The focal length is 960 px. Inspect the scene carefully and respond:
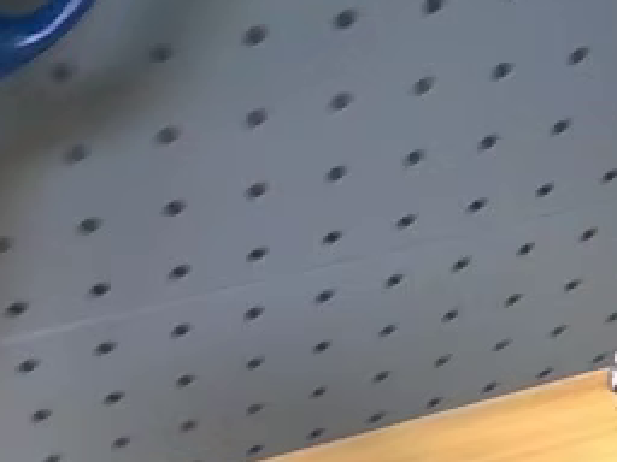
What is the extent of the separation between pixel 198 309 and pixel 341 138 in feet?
0.231

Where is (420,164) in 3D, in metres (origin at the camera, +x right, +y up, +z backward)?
(0.032, 0.019, -0.288)

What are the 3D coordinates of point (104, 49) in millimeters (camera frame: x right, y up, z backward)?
(-48, 43, -225)

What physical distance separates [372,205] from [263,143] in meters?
0.047

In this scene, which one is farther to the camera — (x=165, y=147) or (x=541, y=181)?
(x=541, y=181)

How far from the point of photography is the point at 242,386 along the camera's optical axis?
0.324 m

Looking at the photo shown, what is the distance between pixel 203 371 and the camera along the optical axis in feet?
1.027

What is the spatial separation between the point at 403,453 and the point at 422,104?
5.90 inches

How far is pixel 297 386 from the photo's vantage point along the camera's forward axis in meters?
0.334

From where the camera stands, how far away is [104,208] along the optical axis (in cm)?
25.5

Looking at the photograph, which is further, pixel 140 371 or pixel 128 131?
pixel 140 371

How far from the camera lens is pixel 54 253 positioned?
25.9 cm

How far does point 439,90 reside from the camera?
27.2 centimetres

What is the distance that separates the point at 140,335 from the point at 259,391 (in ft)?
0.184

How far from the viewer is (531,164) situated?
304 mm

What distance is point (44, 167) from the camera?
24.0 centimetres

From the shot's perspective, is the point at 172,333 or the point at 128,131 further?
the point at 172,333

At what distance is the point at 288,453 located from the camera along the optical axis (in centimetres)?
35.9

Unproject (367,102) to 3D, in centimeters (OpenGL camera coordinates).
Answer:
(1.5, 3.5, -26.6)
